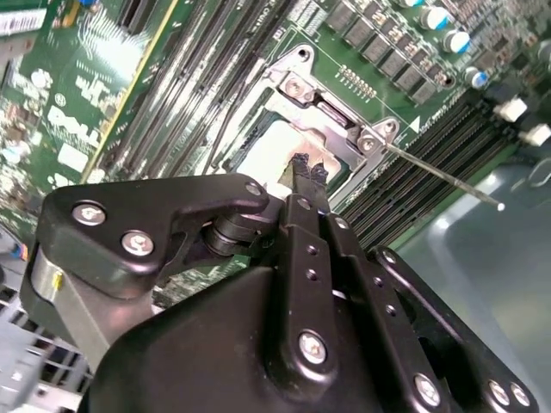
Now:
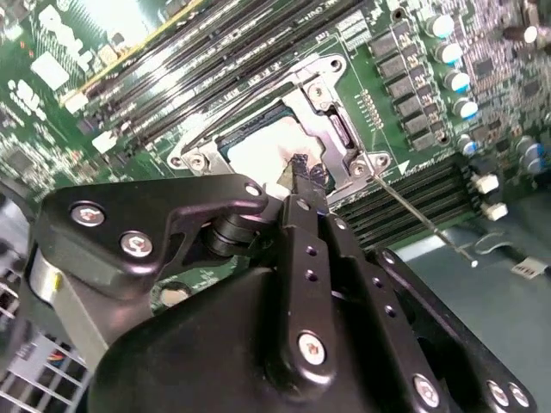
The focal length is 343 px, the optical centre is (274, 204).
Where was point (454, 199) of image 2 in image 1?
[485, 138]
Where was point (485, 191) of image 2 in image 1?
[513, 119]
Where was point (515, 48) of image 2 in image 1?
out of view
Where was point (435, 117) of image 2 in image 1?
[427, 63]
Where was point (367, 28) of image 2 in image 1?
[319, 7]
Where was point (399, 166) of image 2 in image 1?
[411, 125]
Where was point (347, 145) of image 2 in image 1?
[346, 126]
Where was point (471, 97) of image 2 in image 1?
[459, 27]
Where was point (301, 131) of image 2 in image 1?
[295, 129]
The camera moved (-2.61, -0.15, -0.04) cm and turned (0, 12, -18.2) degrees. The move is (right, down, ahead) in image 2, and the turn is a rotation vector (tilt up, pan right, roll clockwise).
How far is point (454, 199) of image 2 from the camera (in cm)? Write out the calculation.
In image 1: (485, 138)
Lens distortion: small
Without the rotation = (485, 138) rotated by (0, -12, 18.2) degrees = (406, 196)
Disparity in x = 406 − 454 = -48 px
Pixels from centre = 406 − 274 = 132 px
Depth = (focal length × move right − pixels from centre × move ahead) ÷ disparity = (343 × (-2.61) − 132 × (-0.04)) ÷ (-48) = (-895.23 − (-5.28)) ÷ (-48) = -889.95 ÷ (-48) = 18.5 cm
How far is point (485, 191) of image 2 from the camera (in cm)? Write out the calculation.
In image 1: (513, 119)
Lens distortion: small
Without the rotation = (513, 119) rotated by (0, -12, 18.2) degrees = (432, 188)
Disparity in x = 432 − 485 = -53 px
Pixels from centre = 432 − 274 = 158 px
Depth = (focal length × move right − pixels from centre × move ahead) ÷ disparity = (343 × (-2.61) − 158 × (-0.04)) ÷ (-53) = (-895.23 − (-6.32)) ÷ (-53) = -888.91 ÷ (-53) = 16.8 cm
